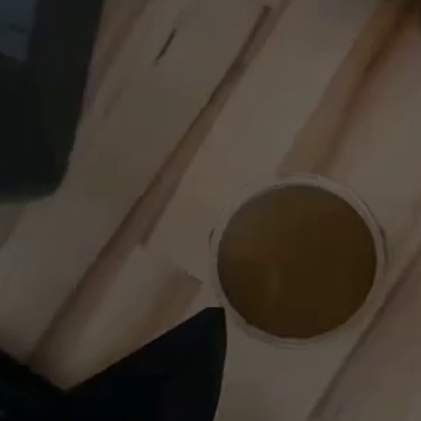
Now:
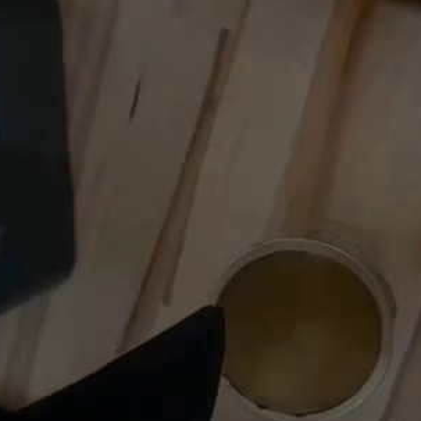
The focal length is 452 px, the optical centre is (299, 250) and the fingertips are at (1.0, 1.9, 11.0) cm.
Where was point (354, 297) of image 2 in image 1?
[356, 243]
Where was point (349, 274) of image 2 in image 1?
[358, 220]
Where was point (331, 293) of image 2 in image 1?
[336, 234]
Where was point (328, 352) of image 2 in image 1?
[319, 288]
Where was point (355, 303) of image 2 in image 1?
[355, 249]
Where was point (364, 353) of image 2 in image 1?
[352, 295]
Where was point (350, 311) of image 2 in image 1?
[349, 254]
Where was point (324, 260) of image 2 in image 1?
[338, 200]
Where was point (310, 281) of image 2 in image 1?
[320, 219]
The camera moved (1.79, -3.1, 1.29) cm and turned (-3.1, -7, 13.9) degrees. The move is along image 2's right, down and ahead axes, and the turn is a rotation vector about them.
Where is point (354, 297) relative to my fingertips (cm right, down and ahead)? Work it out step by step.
Same point in image 1: (356, 243)
Lens distortion: small
Corrected for the turn = (356, 243) rotated by (3.1, 7, -13.9) degrees = (407, 198)
Disparity in y = 198 - 297 = -99 px
Pixels from centre = 198 - 250 = -52 px
Depth = (focal length * move down - pixels from centre * move ahead) / disparity = (452 * (-3.1) - (-52) * 1.29) / (-99) = (-1401.2 - (-67.08)) / (-99) = -1334.12 / (-99) = 13.5 cm
Right of the camera = (x - centre x) * depth / focal length = (354 - 299) * 13.5 / 452 = 1.6 cm
Down from the camera = (y - centre y) * depth / focal length = (297 - 250) * 13.5 / 452 = 1.4 cm
Offset = (right, down, depth) - fingertips = (1.6, 1.4, 13.5) - (1.0, 1.9, 11.0) = (0.6, -0.5, 2.5) cm
Between the fingers? no
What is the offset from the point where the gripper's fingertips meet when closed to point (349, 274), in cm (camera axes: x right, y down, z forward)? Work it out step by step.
Same point in image 1: (358, 220)
Lens distortion: small
Corrected for the turn = (358, 220) rotated by (3.1, 7, -13.9) degrees = (403, 174)
Disparity in y = 174 - 274 = -100 px
Pixels from centre = 174 - 250 = -76 px
Depth = (focal length * move down - pixels from centre * move ahead) / disparity = (452 * (-3.1) - (-76) * 1.29) / (-100) = (-1401.2 - (-98.04)) / (-100) = -1303.16 / (-100) = 13.0 cm
Right of the camera = (x - centre x) * depth / focal length = (349 - 299) * 13.0 / 452 = 1.4 cm
Down from the camera = (y - centre y) * depth / focal length = (274 - 250) * 13.0 / 452 = 0.7 cm
Offset = (right, down, depth) - fingertips = (1.4, 0.7, 13.0) - (1.0, 1.9, 11.0) = (0.4, -1.2, 2.0) cm
Between the fingers? no
